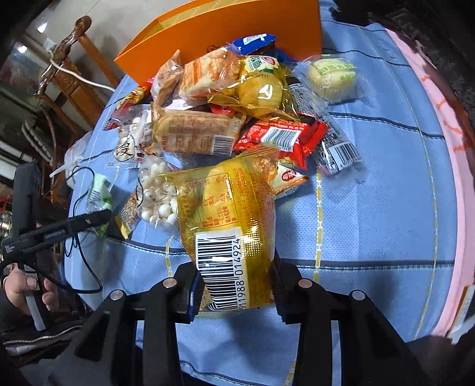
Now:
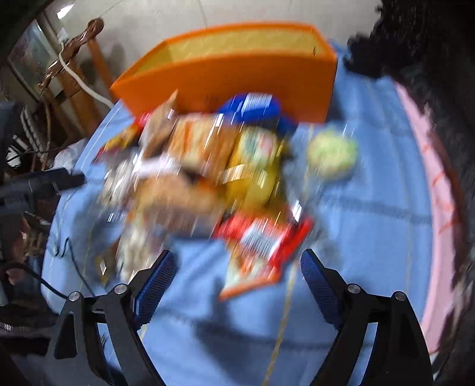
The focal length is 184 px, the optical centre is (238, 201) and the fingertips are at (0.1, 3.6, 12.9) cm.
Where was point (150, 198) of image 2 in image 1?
[167, 122]
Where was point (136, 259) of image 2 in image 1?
[157, 190]
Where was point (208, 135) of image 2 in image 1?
[216, 58]
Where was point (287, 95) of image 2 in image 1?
[280, 34]
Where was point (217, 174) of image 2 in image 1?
[229, 88]
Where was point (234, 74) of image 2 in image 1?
[227, 23]
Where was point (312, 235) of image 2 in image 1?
[329, 137]
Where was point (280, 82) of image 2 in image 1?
[270, 25]
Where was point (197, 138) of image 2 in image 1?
[206, 65]
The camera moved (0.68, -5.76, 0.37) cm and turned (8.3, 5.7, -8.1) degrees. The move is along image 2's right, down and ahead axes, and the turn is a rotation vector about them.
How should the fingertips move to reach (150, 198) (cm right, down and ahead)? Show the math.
Match in image 1: (167, 122)
Lens distortion: too large to triangulate
Depth ~ 14.8 cm
Right of the camera ~ -7.7 cm
Down from the camera ~ -0.2 cm
From the fingertips = (right, down, depth) - fingertips = (-7.7, -0.2, 14.8) - (0.1, 3.6, 12.9) = (-7.8, -3.8, 1.9) cm
If I closed now, would that point be between the fingertips? no
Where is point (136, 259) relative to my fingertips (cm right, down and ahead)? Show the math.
Match in image 1: (157, 190)
Lens distortion: too large to triangulate
Depth ~ 15.9 cm
Right of the camera ~ -10.3 cm
Down from the camera ~ 6.0 cm
From the fingertips = (right, down, depth) - fingertips = (-10.3, 6.0, 15.9) - (0.1, 3.6, 12.9) = (-10.4, 2.4, 3.0) cm
If I closed now, would that point be between the fingertips? no
